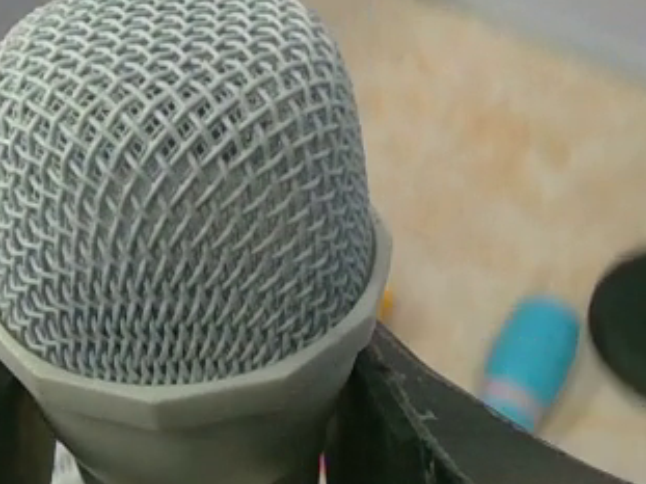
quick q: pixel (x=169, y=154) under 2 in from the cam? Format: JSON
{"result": false}
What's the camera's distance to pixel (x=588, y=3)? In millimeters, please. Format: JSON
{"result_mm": 690}
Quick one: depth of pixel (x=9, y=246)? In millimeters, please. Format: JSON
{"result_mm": 91}
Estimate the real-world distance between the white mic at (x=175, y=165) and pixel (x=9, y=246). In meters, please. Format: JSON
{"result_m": 0.021}
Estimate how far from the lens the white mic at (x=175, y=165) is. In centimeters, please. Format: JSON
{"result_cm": 8.6}
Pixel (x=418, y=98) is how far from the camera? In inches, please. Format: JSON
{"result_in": 27.5}
